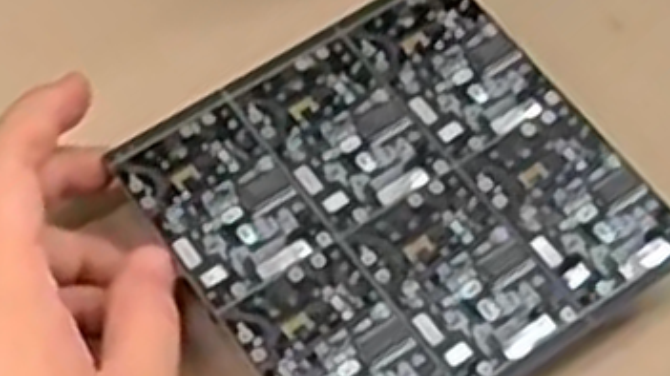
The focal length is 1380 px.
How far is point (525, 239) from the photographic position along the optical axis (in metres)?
0.443

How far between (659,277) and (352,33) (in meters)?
0.132

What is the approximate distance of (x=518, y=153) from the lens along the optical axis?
46.0cm

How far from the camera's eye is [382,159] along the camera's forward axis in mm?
454

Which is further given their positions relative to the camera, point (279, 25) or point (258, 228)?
point (279, 25)

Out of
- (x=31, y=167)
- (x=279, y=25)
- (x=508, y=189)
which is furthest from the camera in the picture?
(x=279, y=25)

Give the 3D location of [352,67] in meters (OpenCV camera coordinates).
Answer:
(0.006, -0.041, 0.472)

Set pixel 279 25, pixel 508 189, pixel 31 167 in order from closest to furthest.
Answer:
pixel 31 167
pixel 508 189
pixel 279 25

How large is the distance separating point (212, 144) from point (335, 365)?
0.287 feet

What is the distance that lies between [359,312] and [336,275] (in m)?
0.014

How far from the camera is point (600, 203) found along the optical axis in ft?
1.469

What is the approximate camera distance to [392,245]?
440mm

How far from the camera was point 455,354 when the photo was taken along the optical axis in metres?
0.422

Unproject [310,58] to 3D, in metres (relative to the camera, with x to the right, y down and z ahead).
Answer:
(-0.009, -0.045, 0.475)

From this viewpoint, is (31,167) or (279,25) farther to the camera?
(279,25)

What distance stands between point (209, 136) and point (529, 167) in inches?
4.17

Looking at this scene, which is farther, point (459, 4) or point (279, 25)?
point (279, 25)

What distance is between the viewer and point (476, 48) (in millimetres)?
477

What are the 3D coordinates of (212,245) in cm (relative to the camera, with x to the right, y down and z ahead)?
(-3.9, 1.8, 43.8)

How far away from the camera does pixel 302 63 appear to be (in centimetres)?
47.4

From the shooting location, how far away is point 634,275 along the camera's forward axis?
435 millimetres

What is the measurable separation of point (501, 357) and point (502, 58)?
0.108 meters

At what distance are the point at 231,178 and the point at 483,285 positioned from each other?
8.8 centimetres
